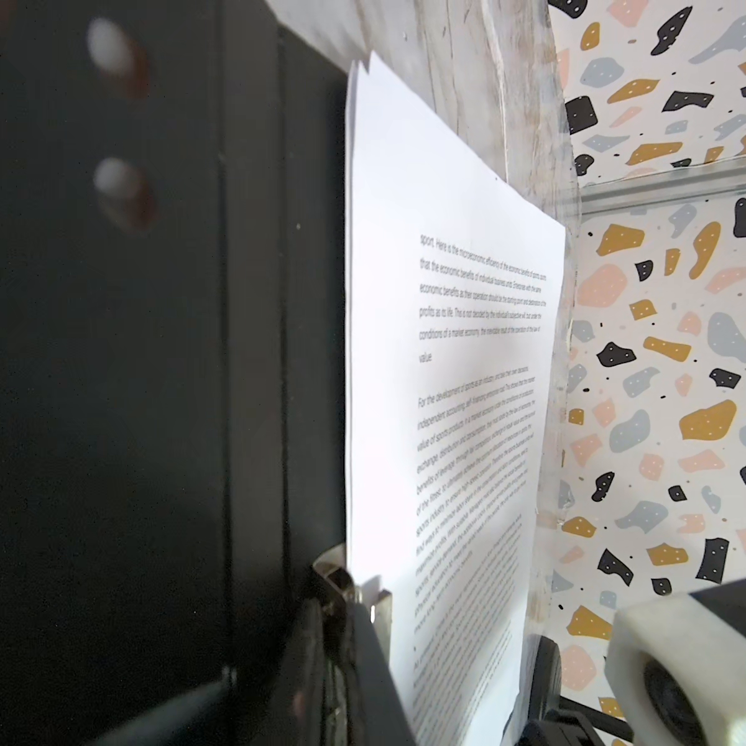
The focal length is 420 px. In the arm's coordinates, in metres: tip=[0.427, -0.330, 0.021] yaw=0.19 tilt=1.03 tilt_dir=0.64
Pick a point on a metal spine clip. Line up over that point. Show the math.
Metal spine clip: at (340, 580)
Spot straight below the gripper: (300, 617)
Offset right in the picture ≈ 0.008 m
Offset up in the picture ≈ 0.007 m
Picture right, in the arm's axes = (cos(yaw), sin(yaw)) = (cos(0.19), sin(0.19)) = (0.982, 0.189)
Picture up, in the arm's axes = (-sin(yaw), cos(yaw)) = (-0.189, 0.982)
Move = offset right × picture right + offset up × picture up = 0.008 × (0.982, 0.189) + 0.007 × (-0.189, 0.982) = (0.007, 0.008) m
New position = tip + move = (0.427, -0.330) + (0.007, 0.008) = (0.434, -0.322) m
Length of the move = √(0.007² + 0.008²) = 0.011 m
Lined up to begin with (within 0.02 m)? 0.011 < 0.02, so yes
